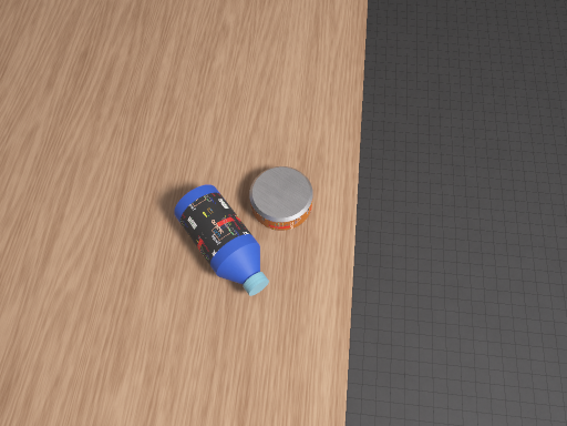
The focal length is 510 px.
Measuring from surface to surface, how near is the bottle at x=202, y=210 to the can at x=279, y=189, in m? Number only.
0.024
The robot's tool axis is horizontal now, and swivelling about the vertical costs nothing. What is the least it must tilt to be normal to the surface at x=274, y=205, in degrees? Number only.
90
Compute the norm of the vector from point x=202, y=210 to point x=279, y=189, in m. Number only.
0.110
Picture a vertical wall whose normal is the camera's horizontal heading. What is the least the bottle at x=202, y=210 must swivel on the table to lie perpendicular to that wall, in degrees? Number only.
34
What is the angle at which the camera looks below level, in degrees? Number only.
64
